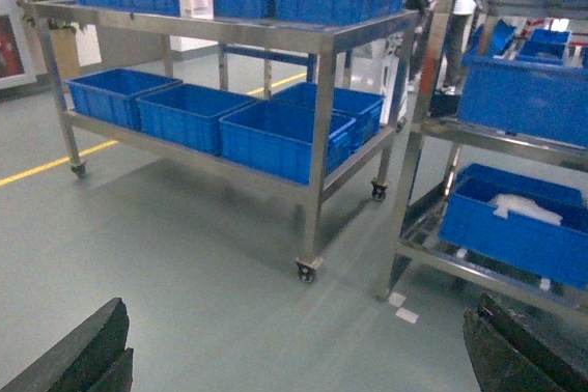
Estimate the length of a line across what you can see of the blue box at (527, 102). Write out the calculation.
Actual size ≈ 17.0 cm
Endpoints: (521, 133), (535, 64)
Size in the image = sqrt((535 - 521)^2 + (133 - 64)^2) = 70 px
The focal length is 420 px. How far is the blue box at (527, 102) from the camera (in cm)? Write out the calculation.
Depth = focal length * actual size / size in the image = 420 * 17.0 / 70 = 102.0 cm
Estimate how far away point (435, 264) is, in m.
1.32
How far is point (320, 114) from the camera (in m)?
1.25
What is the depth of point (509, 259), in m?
1.28
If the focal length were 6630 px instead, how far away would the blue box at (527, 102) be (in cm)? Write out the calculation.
Depth = focal length * actual size / size in the image = 6630 * 17.0 / 70 = 1610.1 cm
